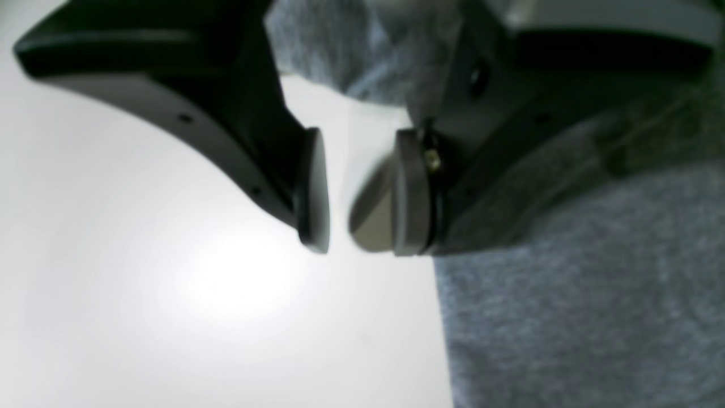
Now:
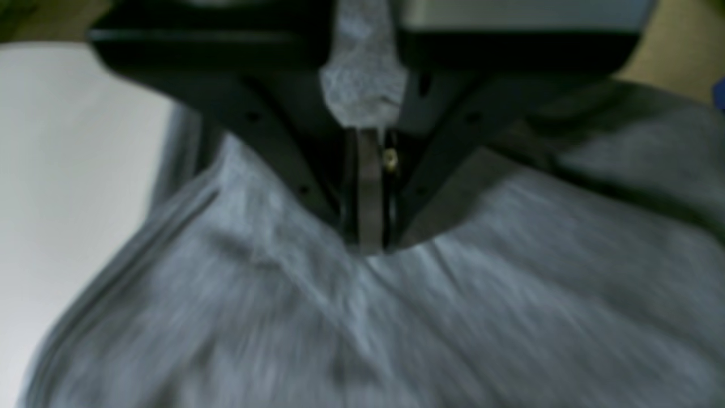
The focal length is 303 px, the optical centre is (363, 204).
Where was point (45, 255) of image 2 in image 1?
out of view
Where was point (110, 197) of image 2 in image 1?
out of view
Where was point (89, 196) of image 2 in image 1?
out of view
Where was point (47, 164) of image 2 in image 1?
out of view
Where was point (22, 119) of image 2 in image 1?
out of view
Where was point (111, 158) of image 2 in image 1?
out of view
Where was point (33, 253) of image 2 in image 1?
out of view
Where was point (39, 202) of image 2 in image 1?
out of view
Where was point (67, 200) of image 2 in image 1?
out of view
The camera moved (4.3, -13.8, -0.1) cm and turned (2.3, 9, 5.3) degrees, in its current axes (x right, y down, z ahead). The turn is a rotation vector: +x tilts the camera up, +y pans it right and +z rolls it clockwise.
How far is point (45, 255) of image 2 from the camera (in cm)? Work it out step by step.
In image 1: out of view, so can't triangulate
Depth by eye ≈ 17.0 cm
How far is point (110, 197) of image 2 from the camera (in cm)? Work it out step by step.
In image 1: out of view, so can't triangulate
Depth by eye ≈ 17.5 cm
